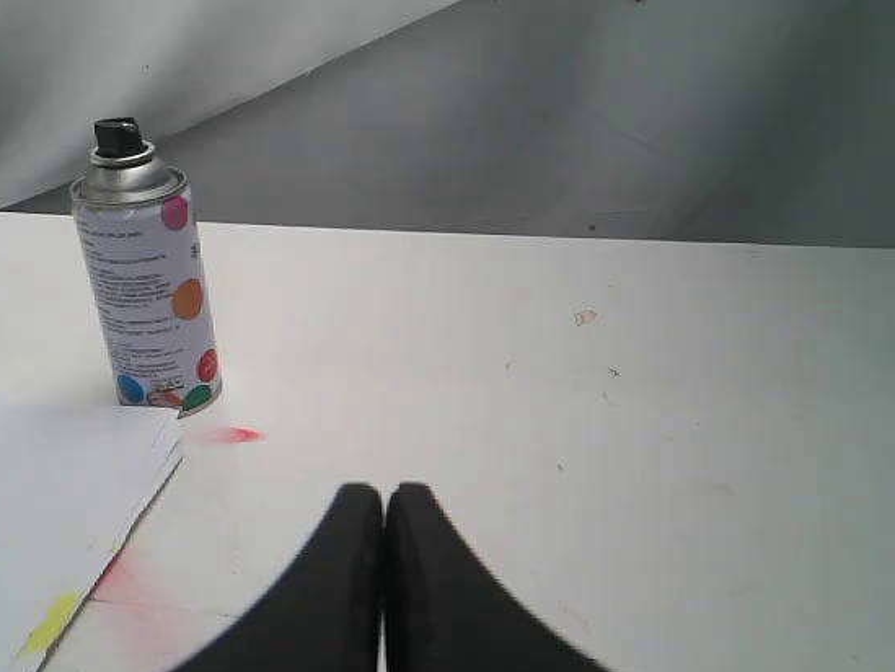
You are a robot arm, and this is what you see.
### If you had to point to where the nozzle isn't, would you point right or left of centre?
right

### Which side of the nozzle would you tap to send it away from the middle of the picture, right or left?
right

